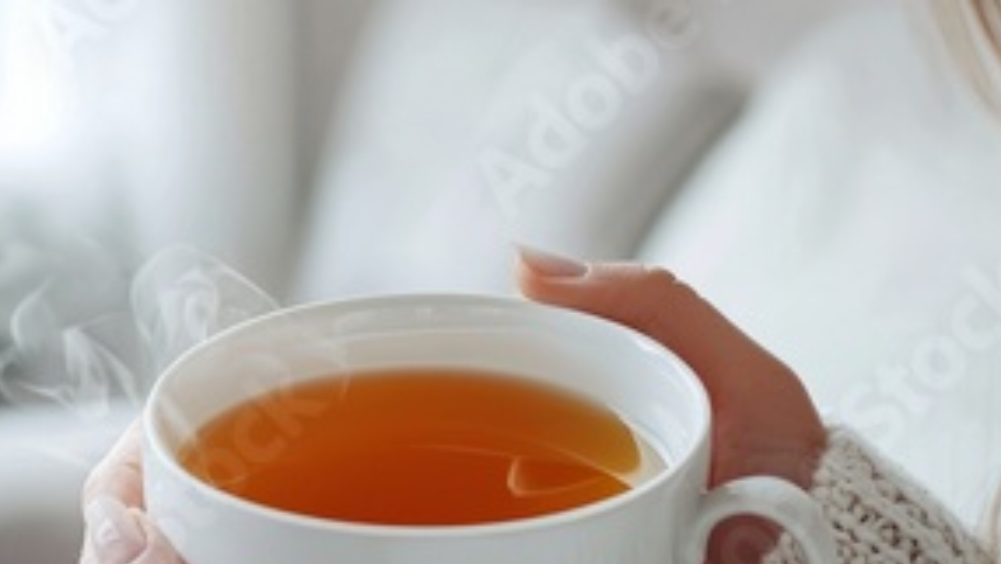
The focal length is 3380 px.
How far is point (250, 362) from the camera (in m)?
0.711
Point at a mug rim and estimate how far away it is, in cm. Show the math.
Location: (428, 299)
Edge pixels: (141, 411), (708, 411)
Size in pixels = 708 - 141 = 567 px
Actual size: about 11.6 cm
Depth = focal length * actual size / size in pixels = 3380 * 11.6 / 567 = 69.1 cm
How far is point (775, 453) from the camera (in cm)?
76.2
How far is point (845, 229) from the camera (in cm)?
107.4
